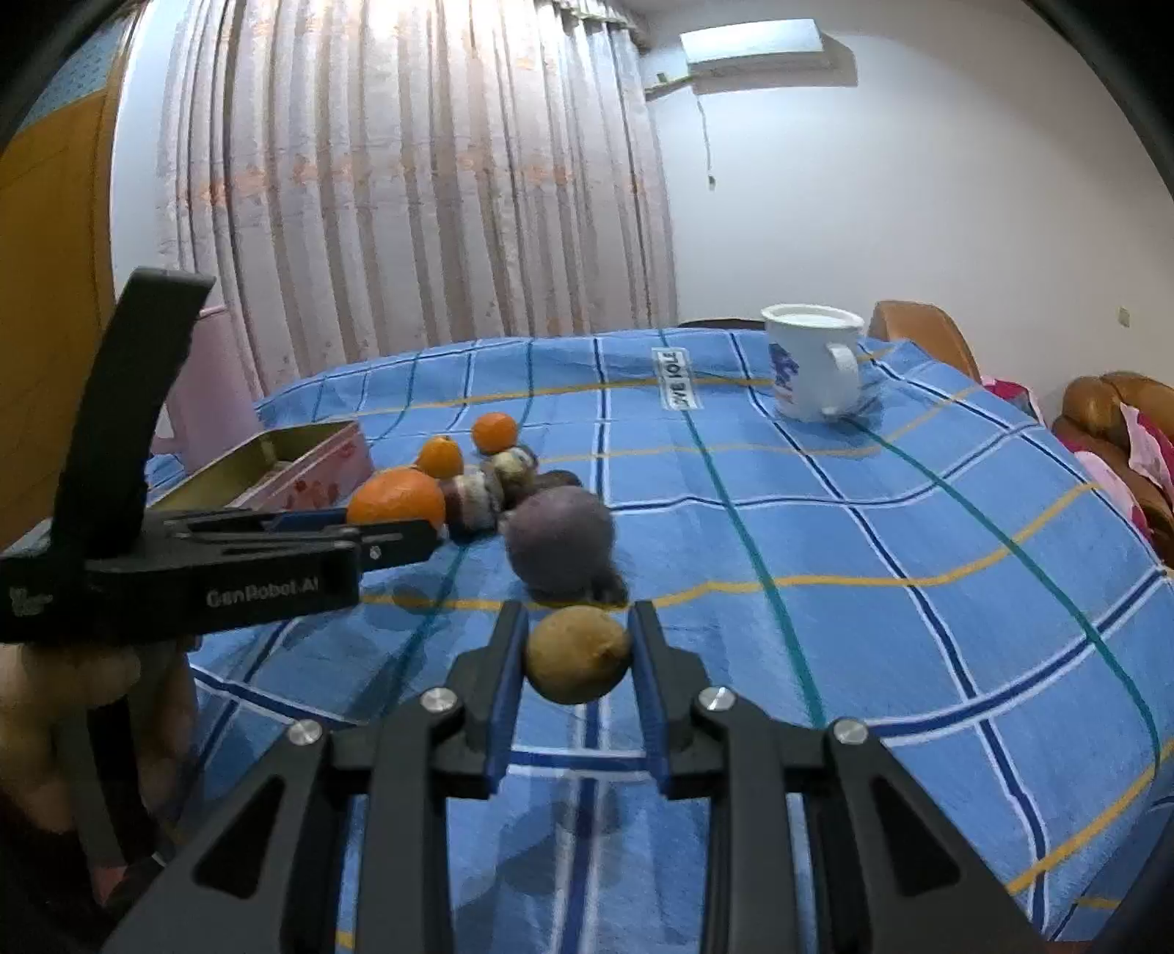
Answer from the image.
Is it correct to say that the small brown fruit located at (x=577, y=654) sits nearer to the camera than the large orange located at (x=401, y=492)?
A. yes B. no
A
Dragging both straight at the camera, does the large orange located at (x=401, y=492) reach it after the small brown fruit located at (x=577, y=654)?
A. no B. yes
B
